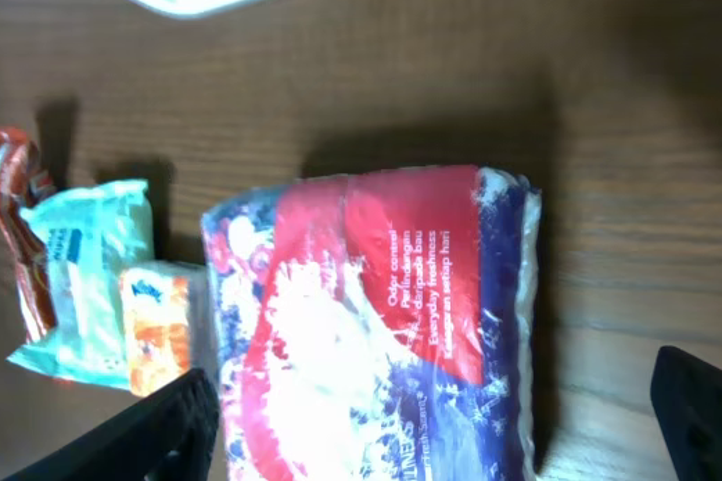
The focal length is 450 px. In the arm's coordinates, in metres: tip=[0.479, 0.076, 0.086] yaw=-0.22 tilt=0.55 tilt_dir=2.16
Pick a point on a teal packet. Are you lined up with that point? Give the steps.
Teal packet: pixel (90, 221)
Spot straight below the gripper: (479, 341)
Offset right in the picture ≈ -0.224 m
Offset up in the picture ≈ 0.031 m
Picture right, in the arm's axes = (cos(yaw), sin(yaw)) = (cos(-0.22), sin(-0.22)) = (0.976, -0.218)
Picture up, in the arm's axes = (-sin(yaw), cos(yaw)) = (0.218, 0.976)
Move = offset right × picture right + offset up × picture up = -0.224 × (0.976, -0.218) + 0.031 × (0.218, 0.976) = (-0.212, 0.079) m
Target = tip + move = (0.479, 0.076) + (-0.212, 0.079) = (0.267, 0.155) m
Length of the move = √((-0.212)² + 0.079²) = 0.226 m
Lined up (within 0.02 m)? 0.226 ≥ 0.02, so no
